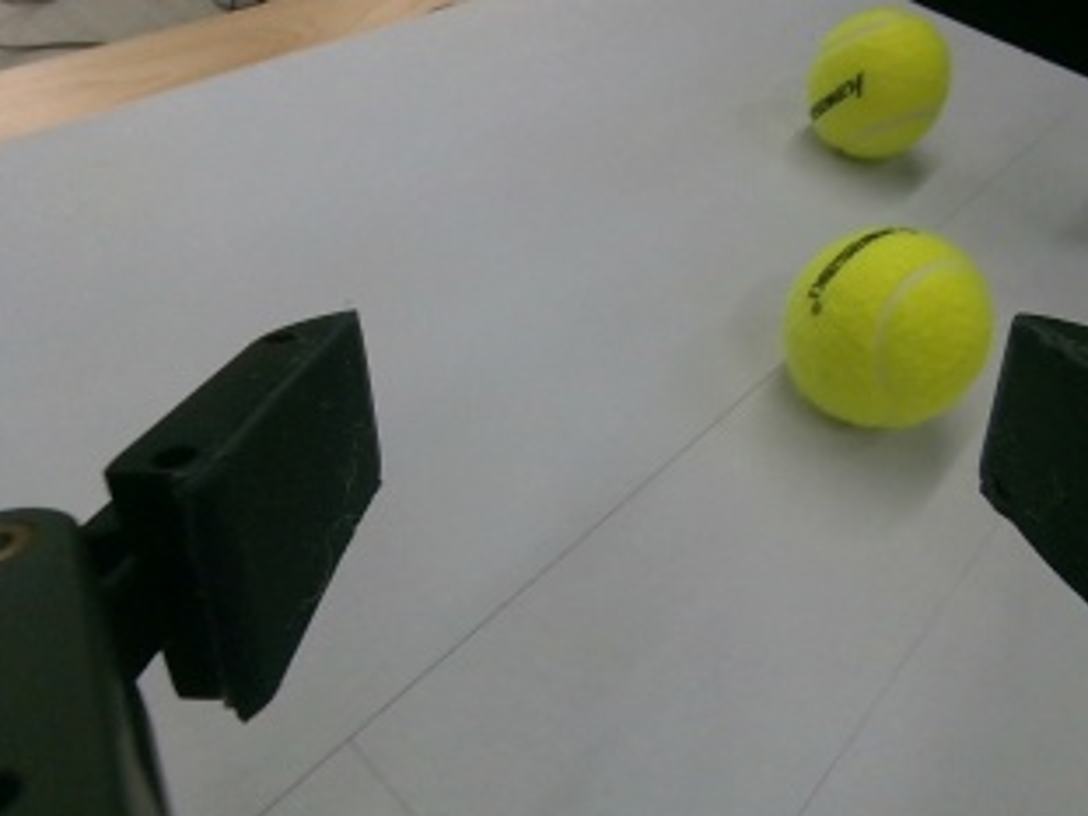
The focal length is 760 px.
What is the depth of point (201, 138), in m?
0.330
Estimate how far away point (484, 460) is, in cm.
23.9
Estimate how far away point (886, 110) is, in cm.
34.4
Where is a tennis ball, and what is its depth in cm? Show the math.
Pixel: (886, 323)
Opposite edges: (785, 327), (991, 327)
Span in the image = 991 - 785 = 206 px
True span ≈ 6.2 cm
Depth = focal length × true span / span in the image = 760 × 6.2 / 206 = 22.9 cm
